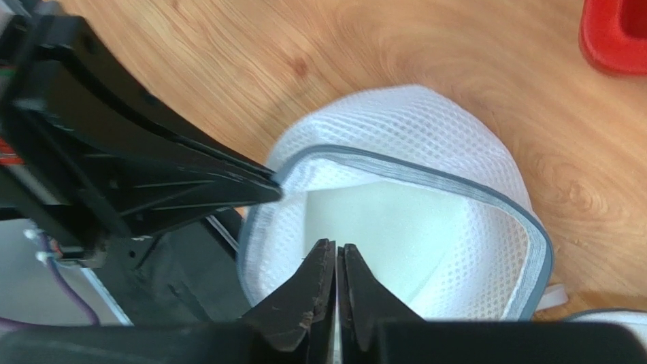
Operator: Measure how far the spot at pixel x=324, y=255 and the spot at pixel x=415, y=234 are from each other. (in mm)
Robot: Roughly 142 millimeters in a straight line.
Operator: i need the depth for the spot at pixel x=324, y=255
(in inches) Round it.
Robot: About 5 inches.
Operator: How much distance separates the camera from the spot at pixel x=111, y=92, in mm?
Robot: 184 millimeters.
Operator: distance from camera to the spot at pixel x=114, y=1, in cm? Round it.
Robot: The depth is 40 centimeters.
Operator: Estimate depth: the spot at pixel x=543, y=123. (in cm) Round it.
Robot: Roughly 25 centimeters from the viewpoint.
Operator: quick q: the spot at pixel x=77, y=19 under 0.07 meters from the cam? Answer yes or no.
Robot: No.
